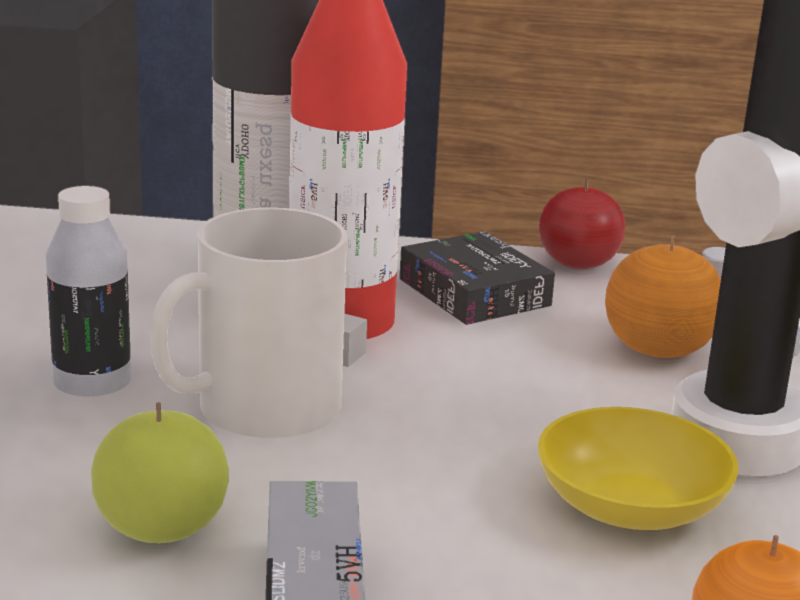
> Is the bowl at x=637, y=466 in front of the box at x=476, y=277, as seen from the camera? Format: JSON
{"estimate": true}
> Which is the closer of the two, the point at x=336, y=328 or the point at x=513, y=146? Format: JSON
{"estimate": "point at x=336, y=328"}
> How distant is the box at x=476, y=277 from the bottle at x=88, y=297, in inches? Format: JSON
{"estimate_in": 11.5}
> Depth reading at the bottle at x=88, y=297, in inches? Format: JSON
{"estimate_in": 34.3}
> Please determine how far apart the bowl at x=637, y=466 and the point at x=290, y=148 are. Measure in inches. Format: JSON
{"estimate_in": 12.5}
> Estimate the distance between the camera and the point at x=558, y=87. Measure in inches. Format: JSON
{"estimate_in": 110.2}
